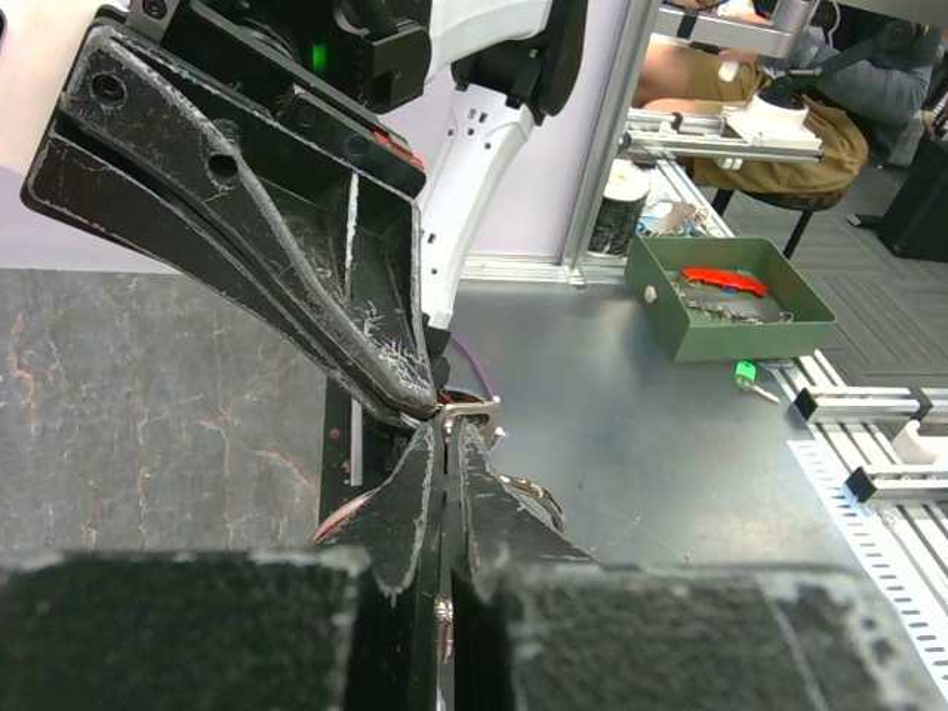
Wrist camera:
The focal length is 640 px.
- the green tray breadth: 22 cm.
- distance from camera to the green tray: 74 cm.
